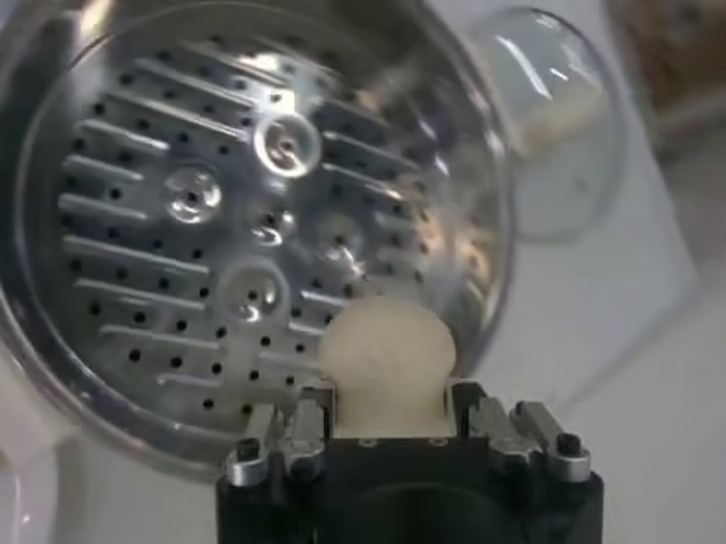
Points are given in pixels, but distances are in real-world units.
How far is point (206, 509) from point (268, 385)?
19.9 cm

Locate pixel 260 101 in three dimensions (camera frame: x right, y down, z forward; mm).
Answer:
(-68, -113, 327)

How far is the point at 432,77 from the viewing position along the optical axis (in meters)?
0.331

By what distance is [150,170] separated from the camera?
0.299 meters

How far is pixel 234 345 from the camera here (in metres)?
0.318

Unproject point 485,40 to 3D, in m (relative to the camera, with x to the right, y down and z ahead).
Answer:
(0.147, -0.276, 0.583)

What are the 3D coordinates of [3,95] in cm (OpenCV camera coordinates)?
(-16.1, -7.9, 21.9)

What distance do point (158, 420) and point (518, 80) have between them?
21.36 inches

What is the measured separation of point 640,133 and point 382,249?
1.714 feet

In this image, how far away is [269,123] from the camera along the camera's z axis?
32.8 cm

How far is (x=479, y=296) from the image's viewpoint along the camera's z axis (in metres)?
0.327

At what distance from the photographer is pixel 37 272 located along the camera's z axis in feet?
0.899

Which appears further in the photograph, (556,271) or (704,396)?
(556,271)

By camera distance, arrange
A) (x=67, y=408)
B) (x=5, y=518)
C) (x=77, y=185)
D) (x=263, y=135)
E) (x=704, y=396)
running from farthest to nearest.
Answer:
(x=704, y=396)
(x=5, y=518)
(x=263, y=135)
(x=77, y=185)
(x=67, y=408)

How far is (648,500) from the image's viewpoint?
44.2 centimetres

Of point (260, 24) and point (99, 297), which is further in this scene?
point (260, 24)

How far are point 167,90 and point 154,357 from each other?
16.5 cm

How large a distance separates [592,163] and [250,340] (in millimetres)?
516

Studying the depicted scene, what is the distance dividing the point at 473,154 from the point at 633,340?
474 mm

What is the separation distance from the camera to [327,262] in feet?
1.111

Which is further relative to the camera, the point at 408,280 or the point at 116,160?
the point at 408,280

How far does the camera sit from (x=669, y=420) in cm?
51.3

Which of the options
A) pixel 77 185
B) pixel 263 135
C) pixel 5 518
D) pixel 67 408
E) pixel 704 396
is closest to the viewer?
pixel 67 408
